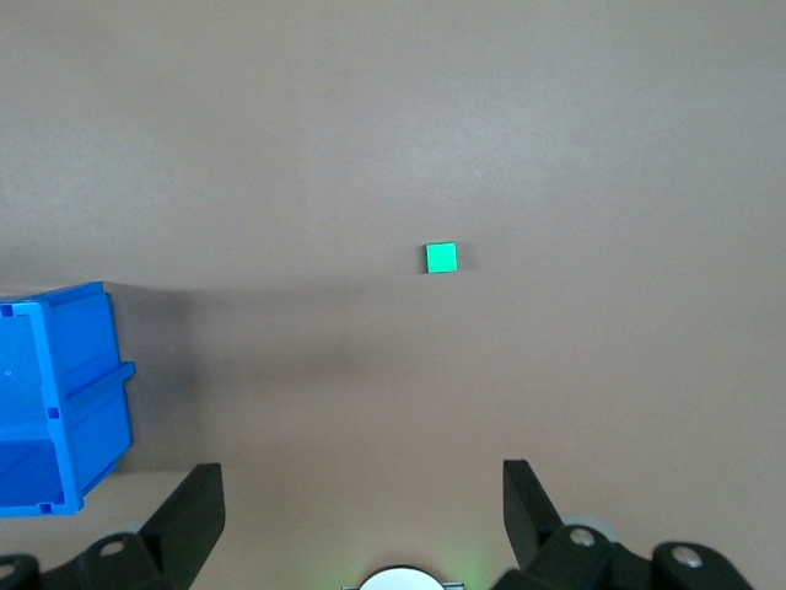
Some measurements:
1. What move do the gripper fingers need, in their own frame, to reach the small bright green cube @ x=440, y=255?
a. 2.8 inches left, 2.4 inches up, 17.3 inches forward b. 2.8 inches right, 2.4 inches up, 17.3 inches forward c. 2.8 inches right, 2.4 inches down, 17.3 inches forward d. 2.8 inches left, 2.4 inches down, 17.3 inches forward
b
